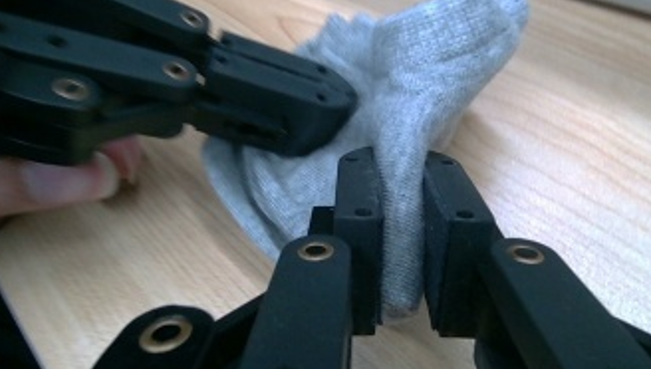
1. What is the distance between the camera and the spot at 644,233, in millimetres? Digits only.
107
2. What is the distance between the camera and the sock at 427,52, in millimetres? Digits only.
85
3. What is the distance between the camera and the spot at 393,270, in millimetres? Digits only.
83
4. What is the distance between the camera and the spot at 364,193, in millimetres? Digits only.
80
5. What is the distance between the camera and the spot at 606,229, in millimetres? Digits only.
110
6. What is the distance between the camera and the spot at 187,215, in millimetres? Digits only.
144
